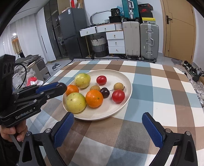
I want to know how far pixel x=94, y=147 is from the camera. Around 12.1 cm
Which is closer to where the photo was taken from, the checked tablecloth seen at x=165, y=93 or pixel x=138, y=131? Pixel x=138, y=131
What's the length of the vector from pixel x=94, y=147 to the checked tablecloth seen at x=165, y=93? Around 23.0 cm
